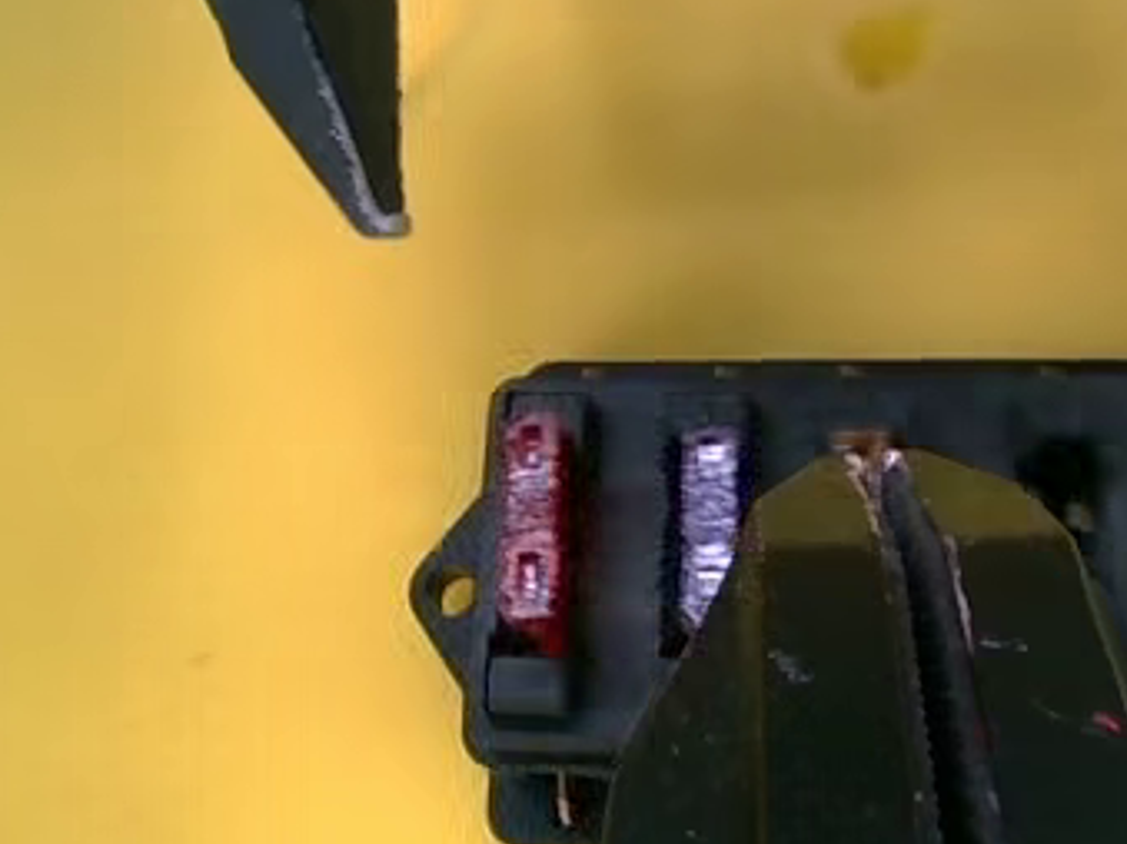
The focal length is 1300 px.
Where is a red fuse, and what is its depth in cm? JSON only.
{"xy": [536, 443], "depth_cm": 11.8}
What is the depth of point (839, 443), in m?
0.12
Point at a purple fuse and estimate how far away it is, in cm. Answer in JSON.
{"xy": [713, 450], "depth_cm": 11.9}
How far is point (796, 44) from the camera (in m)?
0.16
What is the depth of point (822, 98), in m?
0.16
